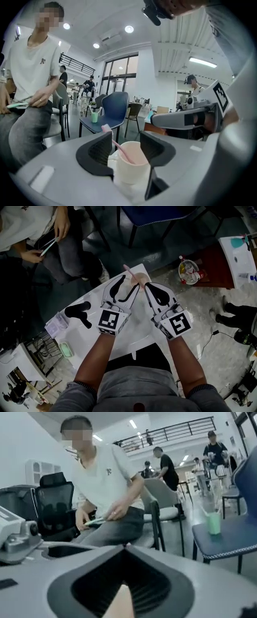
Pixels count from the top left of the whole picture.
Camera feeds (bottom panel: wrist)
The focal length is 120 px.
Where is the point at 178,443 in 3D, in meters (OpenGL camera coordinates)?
(2.334, 3.150, -4.657)

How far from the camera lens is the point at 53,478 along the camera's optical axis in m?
1.372

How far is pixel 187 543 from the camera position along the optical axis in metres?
1.463

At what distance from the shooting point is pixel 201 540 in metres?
0.544

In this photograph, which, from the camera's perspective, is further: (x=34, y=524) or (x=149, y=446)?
(x=149, y=446)

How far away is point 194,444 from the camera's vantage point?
176.62 inches

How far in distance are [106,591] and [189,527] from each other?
216.8 centimetres

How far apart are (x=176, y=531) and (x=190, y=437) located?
4.846 metres

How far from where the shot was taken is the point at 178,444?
4694 millimetres

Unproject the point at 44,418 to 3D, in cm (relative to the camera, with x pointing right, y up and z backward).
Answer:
(-448.4, 481.0, -430.8)

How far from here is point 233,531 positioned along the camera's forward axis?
498mm

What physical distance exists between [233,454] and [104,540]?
5.847 m

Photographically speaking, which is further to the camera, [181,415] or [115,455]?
[181,415]

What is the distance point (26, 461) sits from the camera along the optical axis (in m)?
2.209

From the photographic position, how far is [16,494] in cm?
114.5

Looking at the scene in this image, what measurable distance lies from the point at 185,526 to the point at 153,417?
587.8 cm

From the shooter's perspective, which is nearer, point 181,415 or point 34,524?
point 34,524
